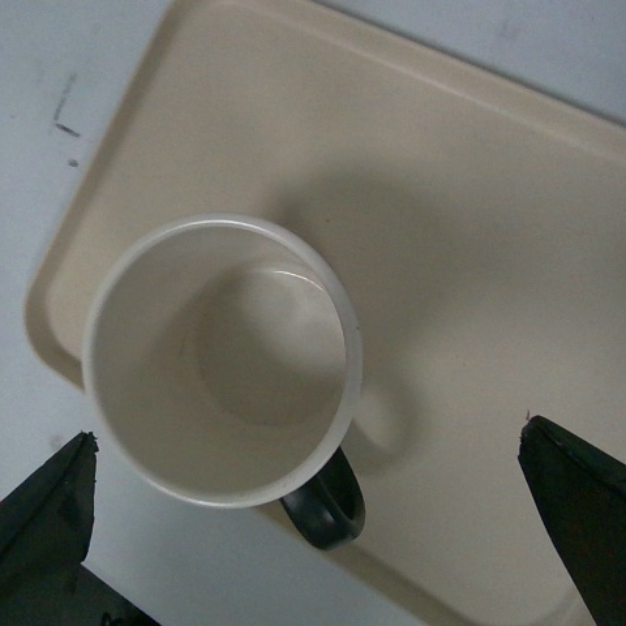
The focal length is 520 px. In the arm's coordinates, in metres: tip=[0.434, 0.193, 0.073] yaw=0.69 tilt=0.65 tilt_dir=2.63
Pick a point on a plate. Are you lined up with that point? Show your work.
Plate: at (453, 222)
Where the gripper would land if lowered straight down: (341, 391)
Gap right in the picture ≈ 0.049 m
Gap up in the picture ≈ 0.076 m
Picture right, in the arm's axes = (cos(yaw), sin(yaw)) = (cos(0.69), sin(0.69)) = (0.771, 0.637)
Picture up, in the arm's axes = (-sin(yaw), cos(yaw)) = (-0.637, 0.771)
Move = gap right × picture right + gap up × picture up = 0.049 × (0.771, 0.637) + 0.076 × (-0.637, 0.771) = (-0.011, 0.090) m
New position = tip + move = (0.434, 0.193) + (-0.011, 0.090) = (0.423, 0.283) m
Distance to move = √((-0.011)² + 0.090²) = 0.091 m
Lined up (within 0.02 m)? 0.091 ≥ 0.02, so no
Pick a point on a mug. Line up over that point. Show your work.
Mug: at (219, 378)
Where the gripper would land if lowered straight down: (341, 391)
Gap right in the picture ≈ -0.059 m
Gap up in the picture ≈ 0.004 m
Picture right, in the arm's axes = (cos(yaw), sin(yaw)) = (cos(0.69), sin(0.69)) = (0.771, 0.637)
Picture up, in the arm's axes = (-sin(yaw), cos(yaw)) = (-0.637, 0.771)
Move = gap right × picture right + gap up × picture up = -0.059 × (0.771, 0.637) + 0.004 × (-0.637, 0.771) = (-0.048, -0.034) m
New position = tip + move = (0.434, 0.193) + (-0.048, -0.034) = (0.386, 0.159) m
Distance to move = √((-0.048)² + (-0.034)²) = 0.059 m
Lined up to begin with (within 0.02 m)? 0.059 ≥ 0.02, so no
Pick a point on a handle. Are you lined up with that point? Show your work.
Handle: at (325, 501)
Where the gripper would land if lowered straight down: (341, 391)
Gap right in the picture ≈ -0.002 m
Gap up in the picture ≈ -0.035 m
Picture right, in the arm's axes = (cos(yaw), sin(yaw)) = (cos(0.69), sin(0.69)) = (0.771, 0.637)
Picture up, in the arm's axes = (-sin(yaw), cos(yaw)) = (-0.637, 0.771)
Move = gap right × picture right + gap up × picture up = -0.002 × (0.771, 0.637) + (-0.035) × (-0.637, 0.771) = (0.021, -0.028) m
New position = tip + move = (0.434, 0.193) + (0.021, -0.028) = (0.455, 0.165) m
Distance to move = √(0.021² + (-0.028)²) = 0.035 m
Lined up (within 0.02 m)? 0.035 ≥ 0.02, so no
